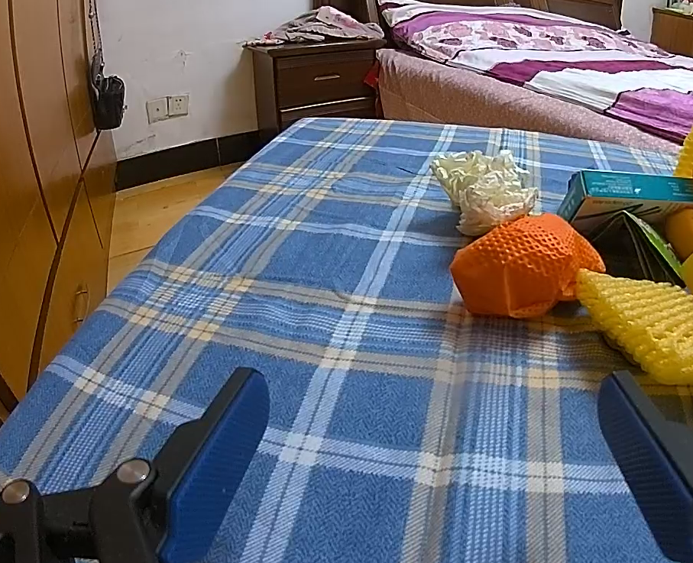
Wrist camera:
[request] Taking the point at [278, 403] as the reference, how far behind it is the point at [608, 92] in depth? Roughly is fine.
[reply] roughly 75 centimeters
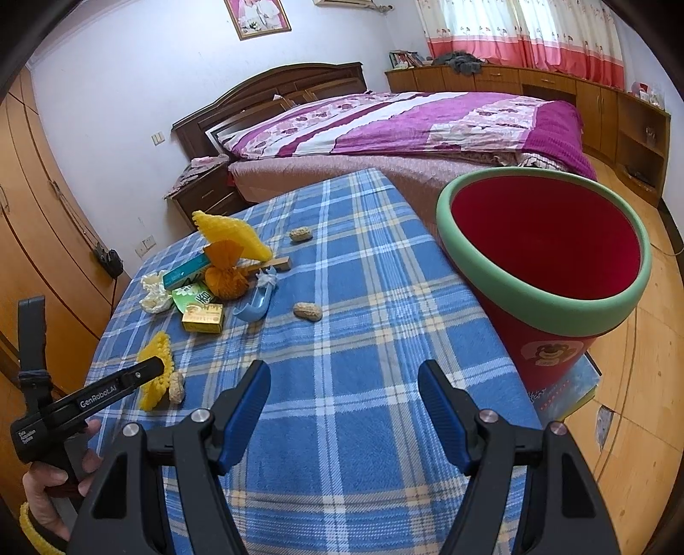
[request] Taking the point at [221, 443] as the reference, how far behind it is the point at [406, 396] in depth? Roughly is fine.
[reply] roughly 9 centimeters
